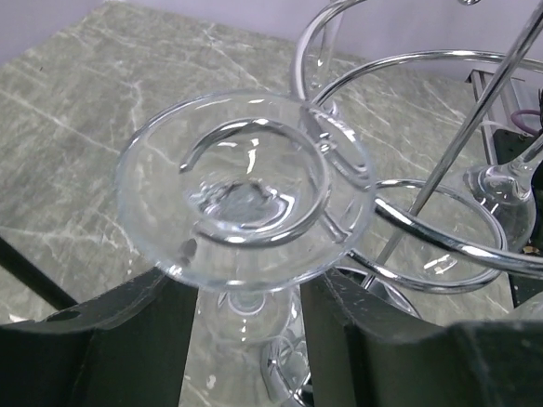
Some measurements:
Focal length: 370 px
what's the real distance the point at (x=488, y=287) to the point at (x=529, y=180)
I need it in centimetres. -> 16.6 centimetres
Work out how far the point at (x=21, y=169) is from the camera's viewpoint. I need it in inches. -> 15.6 inches
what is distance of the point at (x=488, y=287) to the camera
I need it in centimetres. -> 36.7 centimetres
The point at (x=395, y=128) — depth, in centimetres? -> 52.9 centimetres
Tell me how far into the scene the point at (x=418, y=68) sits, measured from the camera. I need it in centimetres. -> 66.4 centimetres
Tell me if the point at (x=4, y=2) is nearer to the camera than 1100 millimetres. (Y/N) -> Y
